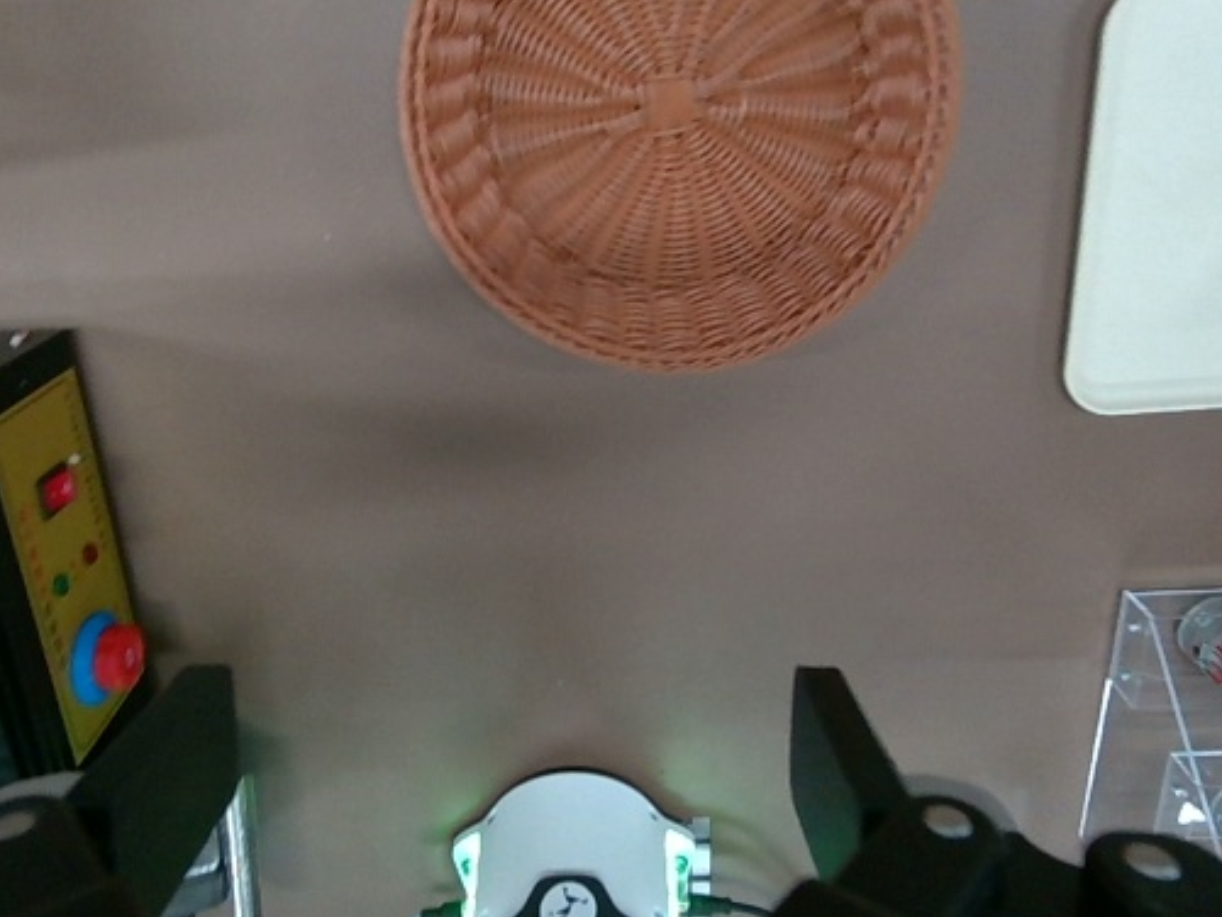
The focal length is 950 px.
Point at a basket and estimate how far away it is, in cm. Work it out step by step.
Pixel: (679, 62)
Edges: (403, 81), (957, 81)
Size in pixels = 957 - 403 = 554 px
Physical size ≈ 28.9 cm
Depth = focal length · physical size / size in pixels = 950 · 28.9 / 554 = 49.6 cm
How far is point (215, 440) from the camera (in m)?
0.627
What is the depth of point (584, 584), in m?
0.664
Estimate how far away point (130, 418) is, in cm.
62.2
